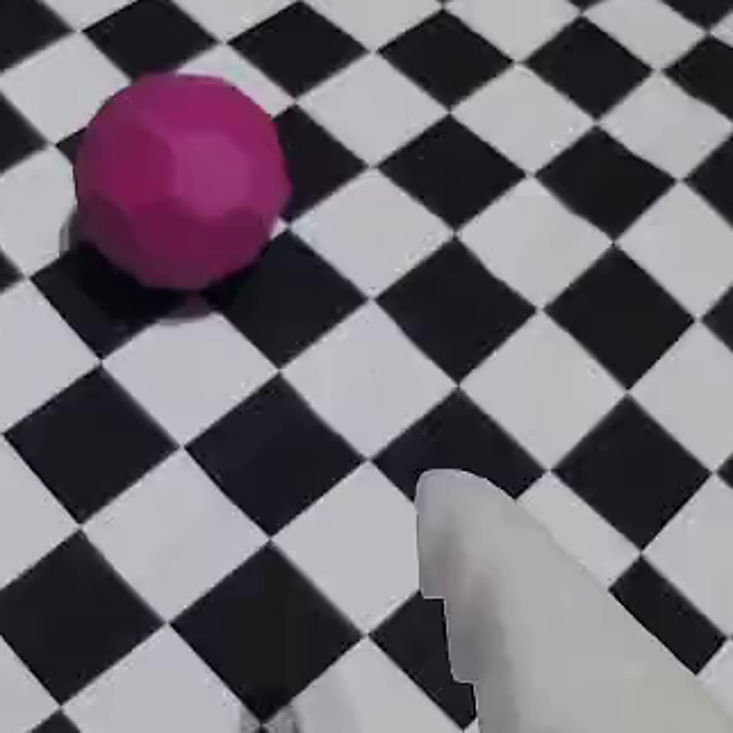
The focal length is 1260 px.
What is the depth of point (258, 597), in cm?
17.5
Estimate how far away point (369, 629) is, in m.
0.174
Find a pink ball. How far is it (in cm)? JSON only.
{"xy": [180, 158], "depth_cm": 18.0}
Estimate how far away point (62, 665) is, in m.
0.167
